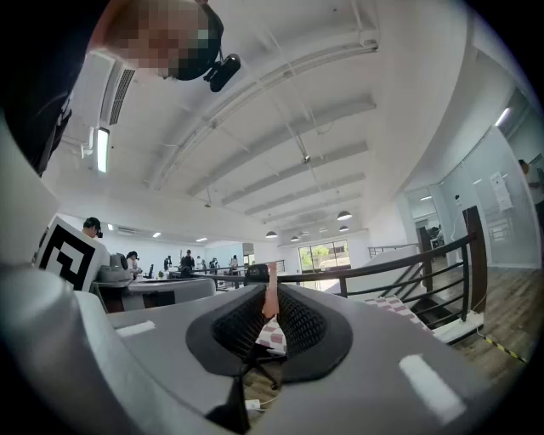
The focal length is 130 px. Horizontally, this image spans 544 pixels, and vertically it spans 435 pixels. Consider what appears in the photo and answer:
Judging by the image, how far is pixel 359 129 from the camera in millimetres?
2325

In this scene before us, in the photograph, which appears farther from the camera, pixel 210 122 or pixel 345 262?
pixel 345 262

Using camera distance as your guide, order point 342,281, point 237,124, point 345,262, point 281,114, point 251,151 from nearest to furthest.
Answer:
point 342,281 < point 281,114 < point 237,124 < point 251,151 < point 345,262

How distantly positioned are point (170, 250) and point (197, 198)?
2.952m

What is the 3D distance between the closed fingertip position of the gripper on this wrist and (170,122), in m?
2.939

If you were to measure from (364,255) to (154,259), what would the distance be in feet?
31.405

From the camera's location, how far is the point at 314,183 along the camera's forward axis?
458.7 cm

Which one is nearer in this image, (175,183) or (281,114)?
(281,114)

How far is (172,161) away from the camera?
7.197 ft

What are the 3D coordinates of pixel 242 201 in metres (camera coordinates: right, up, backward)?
(-1.265, 0.836, -5.369)

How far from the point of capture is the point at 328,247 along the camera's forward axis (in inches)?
232.92

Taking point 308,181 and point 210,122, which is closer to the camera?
point 210,122

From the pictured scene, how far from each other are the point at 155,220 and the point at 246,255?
3766 mm

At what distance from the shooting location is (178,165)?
238.0 cm

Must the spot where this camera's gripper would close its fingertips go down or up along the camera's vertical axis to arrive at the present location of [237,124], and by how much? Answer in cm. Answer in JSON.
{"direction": "up", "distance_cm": 192.0}

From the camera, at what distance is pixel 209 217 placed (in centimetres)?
470.4

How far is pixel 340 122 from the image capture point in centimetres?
219.9

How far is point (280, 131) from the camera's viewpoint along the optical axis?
2388 millimetres

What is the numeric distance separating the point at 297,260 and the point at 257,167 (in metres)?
4.736

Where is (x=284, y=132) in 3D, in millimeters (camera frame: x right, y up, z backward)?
(249, 1862, -2360)

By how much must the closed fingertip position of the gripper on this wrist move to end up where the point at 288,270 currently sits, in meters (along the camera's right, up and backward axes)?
(0.808, -2.382, -5.996)

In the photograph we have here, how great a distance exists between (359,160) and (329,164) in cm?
98.1

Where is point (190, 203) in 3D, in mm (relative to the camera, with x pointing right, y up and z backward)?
(-2907, 640, -4126)

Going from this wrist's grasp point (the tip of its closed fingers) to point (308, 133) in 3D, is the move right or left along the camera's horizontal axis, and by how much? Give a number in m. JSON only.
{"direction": "right", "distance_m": 0.731}

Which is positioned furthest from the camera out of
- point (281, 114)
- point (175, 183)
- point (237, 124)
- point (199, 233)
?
point (199, 233)

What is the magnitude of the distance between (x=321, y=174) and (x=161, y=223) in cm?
540.3

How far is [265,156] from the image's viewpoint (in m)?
3.150
